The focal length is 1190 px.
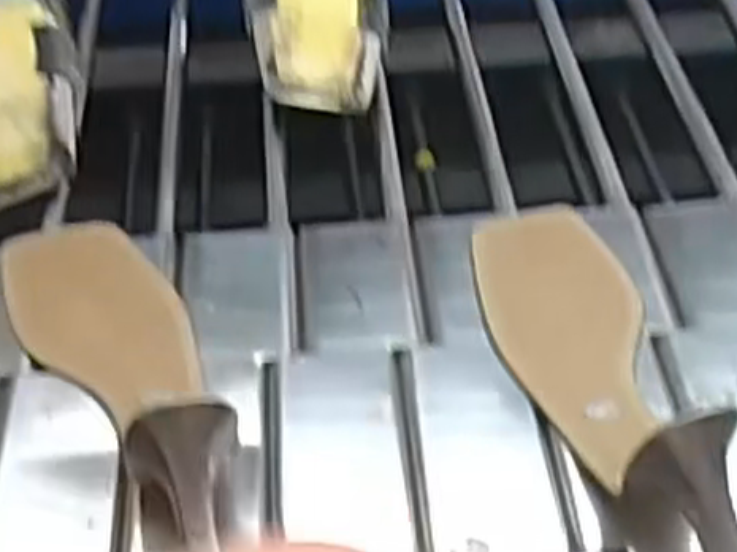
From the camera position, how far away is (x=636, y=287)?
0.617 meters

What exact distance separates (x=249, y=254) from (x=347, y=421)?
130 mm

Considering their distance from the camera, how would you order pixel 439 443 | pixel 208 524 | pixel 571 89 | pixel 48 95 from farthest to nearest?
pixel 571 89, pixel 48 95, pixel 439 443, pixel 208 524

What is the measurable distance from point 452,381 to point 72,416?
181 mm

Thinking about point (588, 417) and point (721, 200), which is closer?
point (588, 417)

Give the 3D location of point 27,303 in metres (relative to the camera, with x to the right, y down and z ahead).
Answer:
(-0.174, 0.014, 0.601)

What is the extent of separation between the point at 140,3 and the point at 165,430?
55.5 centimetres

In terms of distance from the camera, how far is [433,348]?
58.5cm

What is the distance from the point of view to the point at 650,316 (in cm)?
60.5

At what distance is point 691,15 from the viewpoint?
33.32 inches

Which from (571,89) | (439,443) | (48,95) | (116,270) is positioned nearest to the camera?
(439,443)

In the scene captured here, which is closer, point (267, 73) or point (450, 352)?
point (450, 352)

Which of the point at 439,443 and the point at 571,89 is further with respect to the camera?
the point at 571,89

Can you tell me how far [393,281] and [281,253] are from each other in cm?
6.6

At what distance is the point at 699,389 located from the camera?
568 mm

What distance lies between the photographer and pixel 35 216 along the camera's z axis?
67.3cm

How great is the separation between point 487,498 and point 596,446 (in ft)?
0.180

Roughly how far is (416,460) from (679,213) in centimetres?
23.1

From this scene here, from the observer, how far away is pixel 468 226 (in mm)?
650

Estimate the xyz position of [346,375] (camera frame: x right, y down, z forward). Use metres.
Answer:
(-0.011, 0.048, 0.574)

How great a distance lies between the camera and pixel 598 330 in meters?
0.585

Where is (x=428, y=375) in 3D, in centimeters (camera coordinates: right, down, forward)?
(2.9, 4.8, 57.2)

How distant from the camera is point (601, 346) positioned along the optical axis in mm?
578
